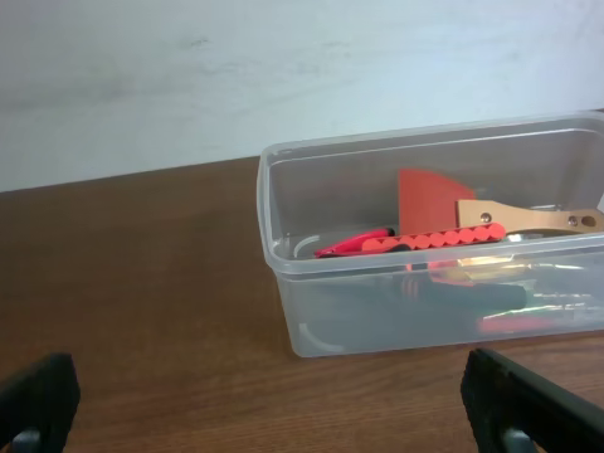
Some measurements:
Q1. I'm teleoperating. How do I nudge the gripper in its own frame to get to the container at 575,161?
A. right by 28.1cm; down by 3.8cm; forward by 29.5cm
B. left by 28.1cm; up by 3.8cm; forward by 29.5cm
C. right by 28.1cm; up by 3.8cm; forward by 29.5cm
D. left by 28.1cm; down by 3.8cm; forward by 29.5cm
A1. A. right by 28.1cm; down by 3.8cm; forward by 29.5cm

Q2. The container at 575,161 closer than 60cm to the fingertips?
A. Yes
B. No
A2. A. Yes

